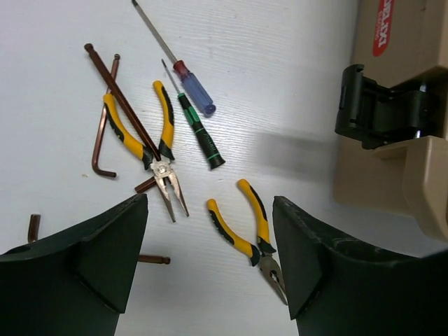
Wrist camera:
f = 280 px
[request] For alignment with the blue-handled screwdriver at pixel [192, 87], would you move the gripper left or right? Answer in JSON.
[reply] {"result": "left"}
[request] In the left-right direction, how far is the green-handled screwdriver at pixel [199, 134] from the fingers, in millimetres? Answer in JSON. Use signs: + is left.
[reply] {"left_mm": 18}
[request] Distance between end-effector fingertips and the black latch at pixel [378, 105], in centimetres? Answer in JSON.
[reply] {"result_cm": 17.6}
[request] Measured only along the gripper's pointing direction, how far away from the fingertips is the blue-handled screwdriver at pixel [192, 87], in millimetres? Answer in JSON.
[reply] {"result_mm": 204}
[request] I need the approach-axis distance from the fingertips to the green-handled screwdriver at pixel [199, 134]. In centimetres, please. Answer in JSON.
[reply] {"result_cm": 15.8}
